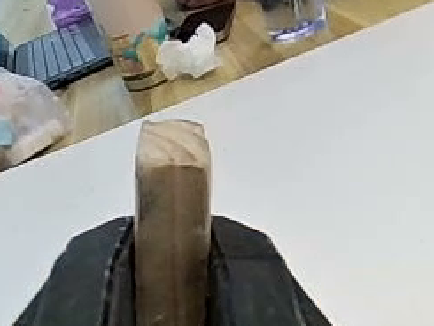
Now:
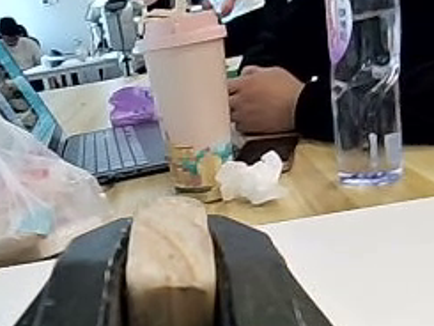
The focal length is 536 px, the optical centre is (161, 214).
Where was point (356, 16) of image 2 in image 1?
out of view
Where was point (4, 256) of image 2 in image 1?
out of view
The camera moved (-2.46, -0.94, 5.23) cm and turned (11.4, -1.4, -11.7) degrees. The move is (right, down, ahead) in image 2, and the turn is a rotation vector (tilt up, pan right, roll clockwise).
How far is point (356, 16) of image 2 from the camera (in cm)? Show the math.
Same point in image 1: out of view, so can't triangulate
Estimated depth ≈ 47.0 cm
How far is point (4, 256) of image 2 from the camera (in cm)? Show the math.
Same point in image 1: out of view, so can't triangulate
Estimated depth ≈ 46.7 cm
